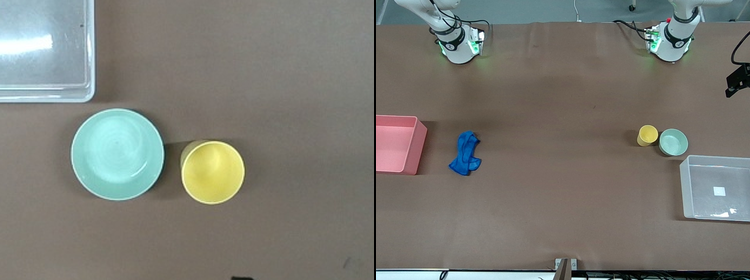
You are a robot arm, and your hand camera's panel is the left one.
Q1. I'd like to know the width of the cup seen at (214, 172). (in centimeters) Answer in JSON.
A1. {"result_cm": 7.7}

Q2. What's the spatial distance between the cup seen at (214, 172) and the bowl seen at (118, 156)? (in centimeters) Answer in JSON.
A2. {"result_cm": 13.2}

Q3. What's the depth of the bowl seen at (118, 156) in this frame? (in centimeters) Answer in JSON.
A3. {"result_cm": 63.0}

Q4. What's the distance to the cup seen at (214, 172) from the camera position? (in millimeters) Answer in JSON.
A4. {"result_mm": 604}

